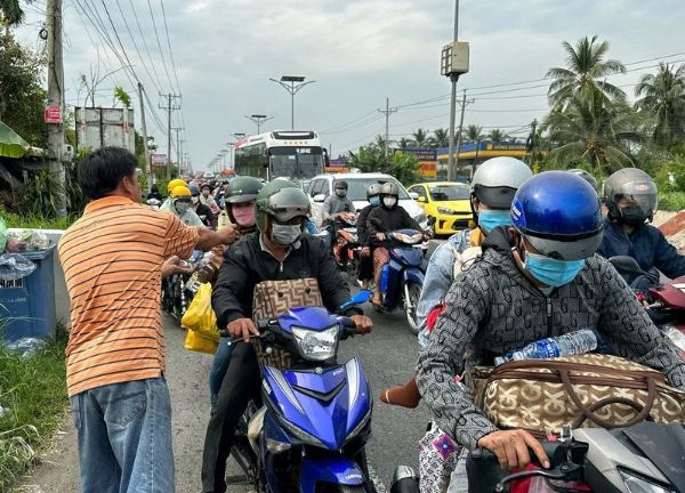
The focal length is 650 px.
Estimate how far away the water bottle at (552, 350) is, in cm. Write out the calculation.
Opposite edges: (494, 359), (597, 338)
Real span ≈ 33.6 cm
Apparent span = sqrt((597 - 494)^2 + (359 - 338)^2) = 105 px
Distance from the camera = focal length * real span / apparent span = 650 * 33.6 / 105 = 208.0 cm
